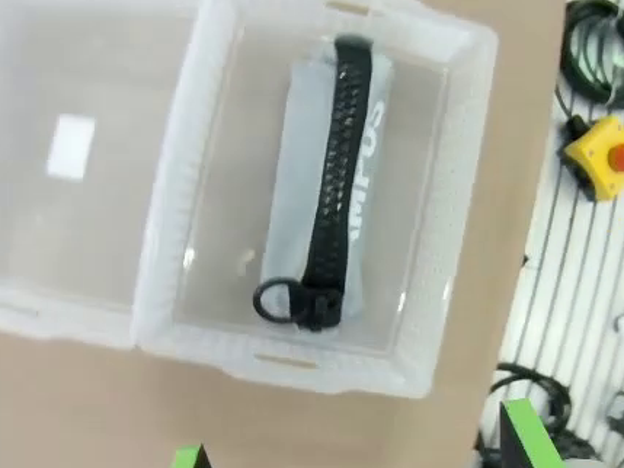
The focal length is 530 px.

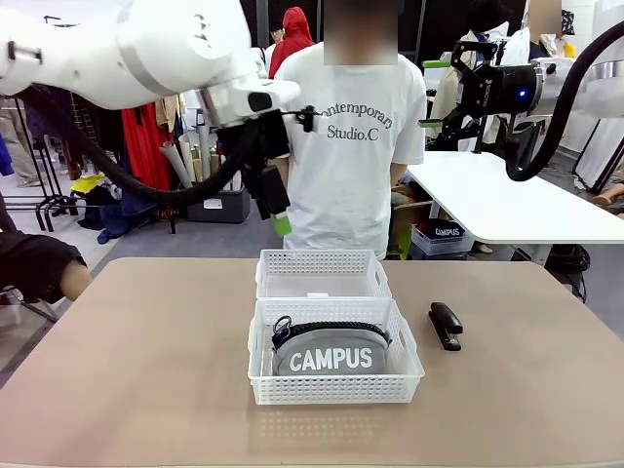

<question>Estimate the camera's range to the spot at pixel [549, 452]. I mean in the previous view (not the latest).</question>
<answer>Roughly 104 millimeters from the viewpoint.</answer>
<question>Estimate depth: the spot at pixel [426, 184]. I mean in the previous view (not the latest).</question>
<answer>About 439 millimeters from the camera.</answer>
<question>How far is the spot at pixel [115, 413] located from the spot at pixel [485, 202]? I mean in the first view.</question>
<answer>About 371 millimeters.</answer>
